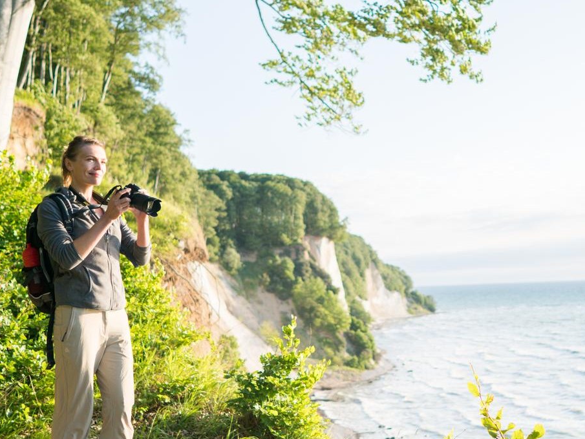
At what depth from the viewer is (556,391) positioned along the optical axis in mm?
34583

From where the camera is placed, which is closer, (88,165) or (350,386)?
(88,165)

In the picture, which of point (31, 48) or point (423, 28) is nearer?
point (423, 28)

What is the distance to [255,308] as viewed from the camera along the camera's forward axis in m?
58.3

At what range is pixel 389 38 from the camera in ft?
29.8

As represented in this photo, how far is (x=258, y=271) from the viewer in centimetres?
6454

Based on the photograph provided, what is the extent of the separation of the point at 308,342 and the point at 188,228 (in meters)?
43.3

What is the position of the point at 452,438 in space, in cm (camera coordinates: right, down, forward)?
(56, 76, 227)

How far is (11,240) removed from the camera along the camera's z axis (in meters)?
5.33

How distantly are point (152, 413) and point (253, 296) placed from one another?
2171 inches

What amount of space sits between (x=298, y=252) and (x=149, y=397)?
214ft

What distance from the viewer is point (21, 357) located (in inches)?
172

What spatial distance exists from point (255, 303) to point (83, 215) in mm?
56198

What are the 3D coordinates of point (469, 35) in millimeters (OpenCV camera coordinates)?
(2314, -2412, 8495)

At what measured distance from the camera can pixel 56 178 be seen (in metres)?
10.7

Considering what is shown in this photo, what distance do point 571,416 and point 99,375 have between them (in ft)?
95.8

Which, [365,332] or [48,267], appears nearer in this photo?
[48,267]

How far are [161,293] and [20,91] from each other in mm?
7600

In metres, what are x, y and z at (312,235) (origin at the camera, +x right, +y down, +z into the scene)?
(2.41, 1.74, 75.40)

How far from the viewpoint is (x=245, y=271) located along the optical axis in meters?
64.0

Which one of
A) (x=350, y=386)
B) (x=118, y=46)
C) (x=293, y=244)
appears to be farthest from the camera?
(x=293, y=244)

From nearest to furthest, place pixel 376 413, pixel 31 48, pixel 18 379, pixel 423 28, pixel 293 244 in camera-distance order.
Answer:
pixel 18 379, pixel 423 28, pixel 31 48, pixel 376 413, pixel 293 244

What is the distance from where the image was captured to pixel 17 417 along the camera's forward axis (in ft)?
14.2
